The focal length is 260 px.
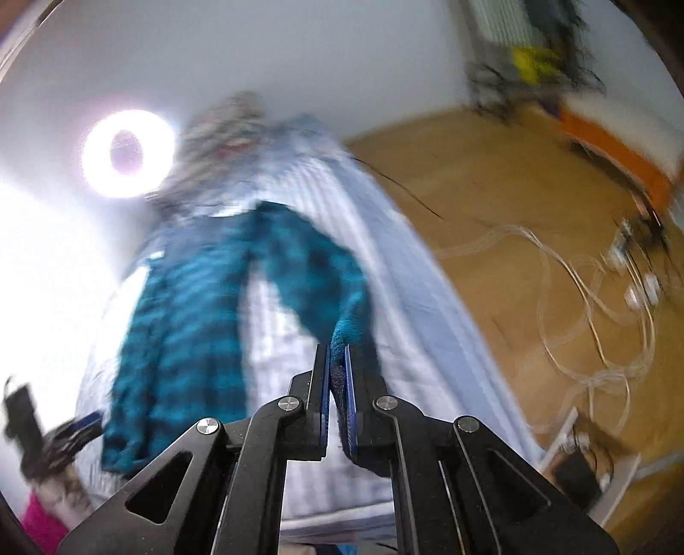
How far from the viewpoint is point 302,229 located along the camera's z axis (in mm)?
455

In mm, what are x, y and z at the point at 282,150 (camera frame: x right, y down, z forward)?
(-196, -497, 901)

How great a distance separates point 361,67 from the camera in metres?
1.25

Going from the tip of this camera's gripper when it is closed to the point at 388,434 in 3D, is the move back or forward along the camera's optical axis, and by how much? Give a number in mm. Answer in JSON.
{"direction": "back", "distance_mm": 62}

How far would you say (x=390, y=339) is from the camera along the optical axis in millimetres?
293

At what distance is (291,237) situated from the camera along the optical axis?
1.451 feet

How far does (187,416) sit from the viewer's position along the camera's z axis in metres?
0.30

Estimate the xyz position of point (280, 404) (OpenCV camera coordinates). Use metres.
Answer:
(-0.017, 0.039, 0.076)

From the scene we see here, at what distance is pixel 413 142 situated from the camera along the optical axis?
1.24m

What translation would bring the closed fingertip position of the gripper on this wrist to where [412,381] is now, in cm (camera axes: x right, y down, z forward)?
(7.9, 6.6, 12.2)

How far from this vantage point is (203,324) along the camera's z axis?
410 mm

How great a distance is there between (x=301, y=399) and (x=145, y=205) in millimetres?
1424

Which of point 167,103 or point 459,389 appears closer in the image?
point 459,389

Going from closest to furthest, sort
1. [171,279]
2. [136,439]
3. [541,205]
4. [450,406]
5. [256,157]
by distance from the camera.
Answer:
[450,406]
[136,439]
[171,279]
[541,205]
[256,157]

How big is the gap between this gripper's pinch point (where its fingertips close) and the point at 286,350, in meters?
0.23

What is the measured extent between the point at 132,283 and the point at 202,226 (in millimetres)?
356

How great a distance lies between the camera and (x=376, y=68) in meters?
1.27

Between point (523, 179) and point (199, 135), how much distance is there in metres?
1.39

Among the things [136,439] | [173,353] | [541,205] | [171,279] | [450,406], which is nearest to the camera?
[450,406]

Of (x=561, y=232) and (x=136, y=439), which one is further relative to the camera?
(x=561, y=232)

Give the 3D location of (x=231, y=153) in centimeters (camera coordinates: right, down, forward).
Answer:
(-48.0, -59.8, 106.6)

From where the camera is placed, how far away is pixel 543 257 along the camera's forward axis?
571 millimetres

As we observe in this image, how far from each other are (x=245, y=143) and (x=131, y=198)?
632 millimetres

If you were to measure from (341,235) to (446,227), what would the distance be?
18.66 inches

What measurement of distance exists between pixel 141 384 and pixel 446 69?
7.313 ft

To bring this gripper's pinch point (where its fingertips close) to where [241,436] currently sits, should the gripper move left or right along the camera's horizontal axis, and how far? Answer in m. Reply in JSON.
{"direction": "left", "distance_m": 0.029}

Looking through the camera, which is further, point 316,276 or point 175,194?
point 175,194
